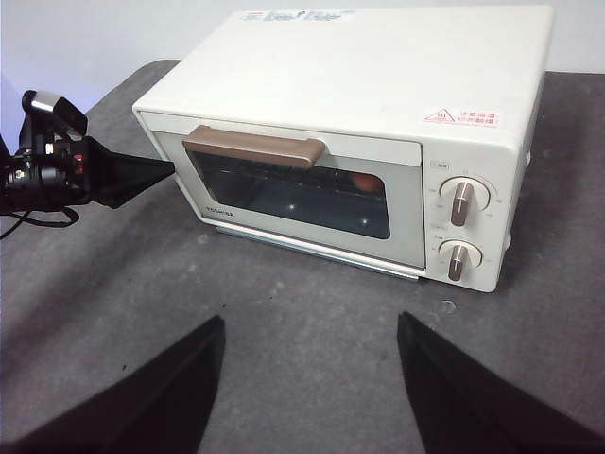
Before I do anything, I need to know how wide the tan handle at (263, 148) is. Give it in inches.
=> Something like 0.9 inches.
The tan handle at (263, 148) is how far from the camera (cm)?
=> Estimated at 35.7 centimeters.
